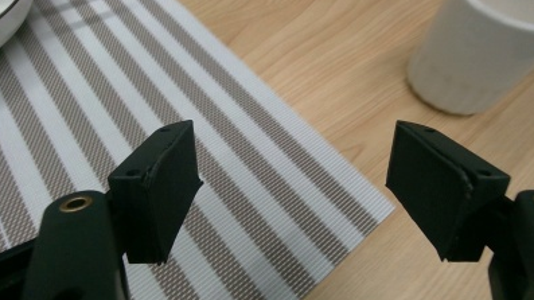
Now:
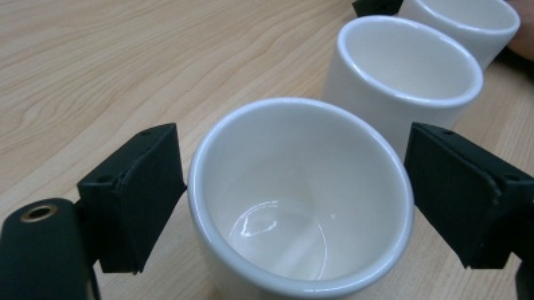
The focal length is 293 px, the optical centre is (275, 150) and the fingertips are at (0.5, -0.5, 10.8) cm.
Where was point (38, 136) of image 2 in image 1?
[279, 9]
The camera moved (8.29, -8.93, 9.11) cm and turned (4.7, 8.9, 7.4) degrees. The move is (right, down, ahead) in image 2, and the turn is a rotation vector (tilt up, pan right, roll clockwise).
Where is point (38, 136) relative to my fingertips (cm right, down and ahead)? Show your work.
Same point in image 1: (279, 9)
Lens distortion: small
With the camera's turn undone = (279, 9) rotated by (-4.7, -8.9, -7.4) degrees = (218, 39)
Disparity in x = 218 - 38 = 180 px
Pixels from centre = 218 - 275 = -57 px
Depth = (focal length * move right - pixels from centre * move ahead) / disparity = (293 * 8.29 - (-57) * 9.11) / 180 = (2428.97 - (-519.27)) / 180 = 2948.24 / 180 = 16.4 cm
Right of the camera ≈ -13.5 cm
Down from the camera ≈ -0.8 cm
From the fingertips = (right, down, depth) - fingertips = (-13.5, -0.8, 16.4) - (0.5, -0.5, 10.8) = (-14.0, -0.3, 5.6) cm
Is that point where the fingertips would close? no
